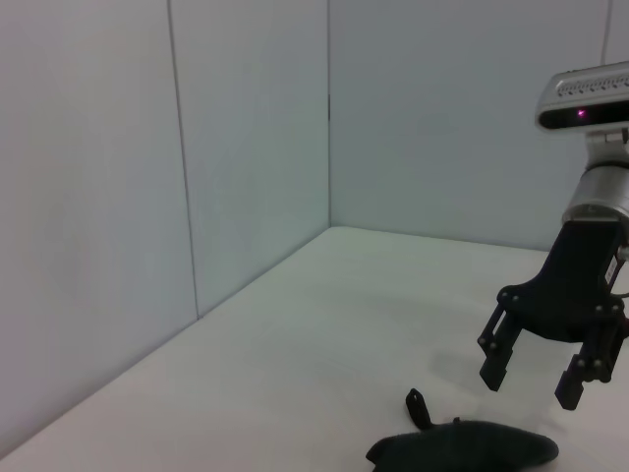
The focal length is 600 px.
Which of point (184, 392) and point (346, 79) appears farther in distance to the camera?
point (346, 79)

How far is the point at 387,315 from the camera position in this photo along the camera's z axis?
723 millimetres

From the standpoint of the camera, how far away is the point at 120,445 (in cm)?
50.1

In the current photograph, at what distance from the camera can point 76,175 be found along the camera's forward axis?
20.31 inches

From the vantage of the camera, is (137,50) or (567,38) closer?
(137,50)

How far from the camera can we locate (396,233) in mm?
1003

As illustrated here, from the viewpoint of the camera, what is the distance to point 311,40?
858 millimetres

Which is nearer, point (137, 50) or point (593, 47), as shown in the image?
point (137, 50)

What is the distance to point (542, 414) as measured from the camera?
1.768 feet

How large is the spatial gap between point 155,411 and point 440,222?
1.883ft

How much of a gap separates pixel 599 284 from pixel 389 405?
0.213 m

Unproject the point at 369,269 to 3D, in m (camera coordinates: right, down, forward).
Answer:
(0.087, 0.045, 0.858)

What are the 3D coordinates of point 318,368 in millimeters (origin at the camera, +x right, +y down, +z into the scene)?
(11, 132, 611)

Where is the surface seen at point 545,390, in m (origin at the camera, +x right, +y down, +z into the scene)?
(0.225, 0.144, 0.572)

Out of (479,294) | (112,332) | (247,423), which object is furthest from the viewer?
(479,294)

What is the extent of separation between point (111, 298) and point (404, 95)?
21.24 inches

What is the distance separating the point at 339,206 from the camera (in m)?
1.017

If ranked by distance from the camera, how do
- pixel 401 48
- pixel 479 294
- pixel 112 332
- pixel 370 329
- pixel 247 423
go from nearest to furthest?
pixel 247 423
pixel 112 332
pixel 370 329
pixel 479 294
pixel 401 48

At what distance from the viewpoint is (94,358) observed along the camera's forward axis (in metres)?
0.577

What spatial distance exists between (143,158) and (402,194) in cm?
49.3

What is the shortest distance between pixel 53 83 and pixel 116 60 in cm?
7.2

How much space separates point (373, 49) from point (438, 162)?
19.6 centimetres

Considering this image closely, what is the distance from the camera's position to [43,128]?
0.479 m
